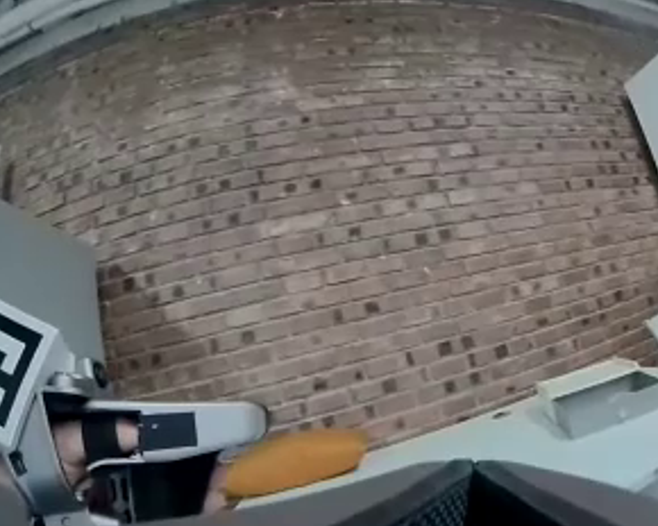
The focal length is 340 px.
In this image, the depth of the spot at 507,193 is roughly 1090 millimeters.
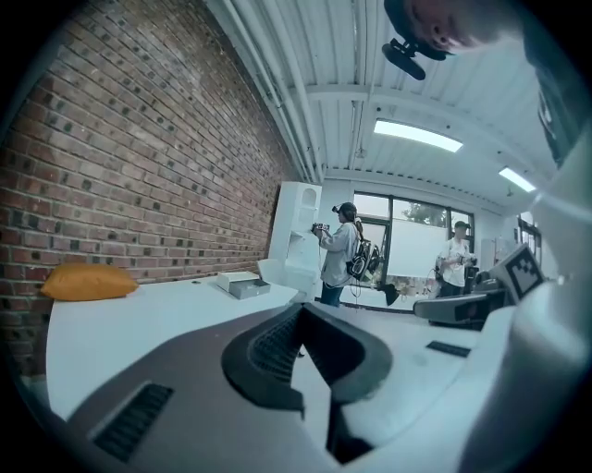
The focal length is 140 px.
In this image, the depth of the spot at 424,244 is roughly 2654 millimeters.
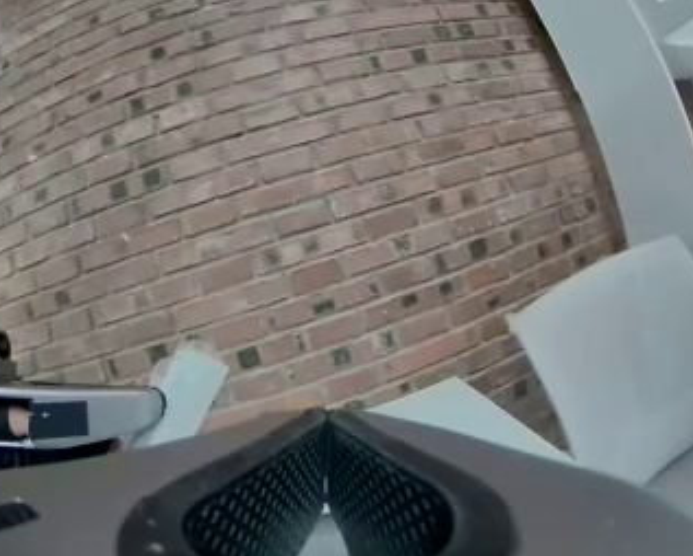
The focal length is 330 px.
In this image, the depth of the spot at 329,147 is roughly 663 millimeters.
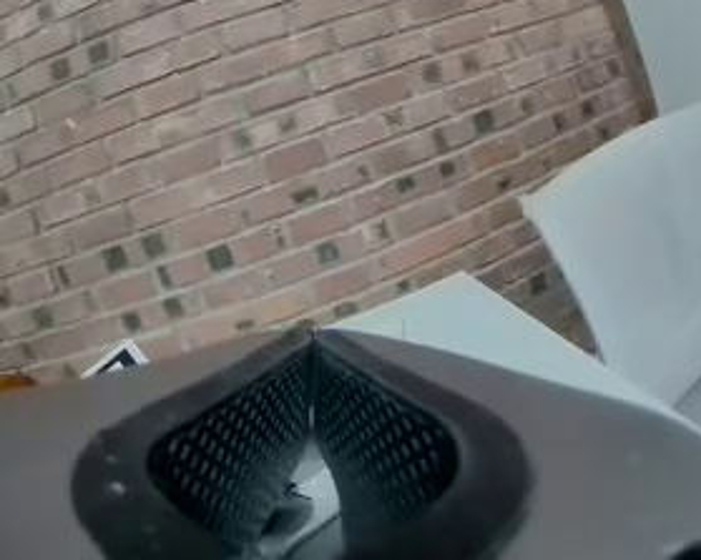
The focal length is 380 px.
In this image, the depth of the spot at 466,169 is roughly 687 millimeters.
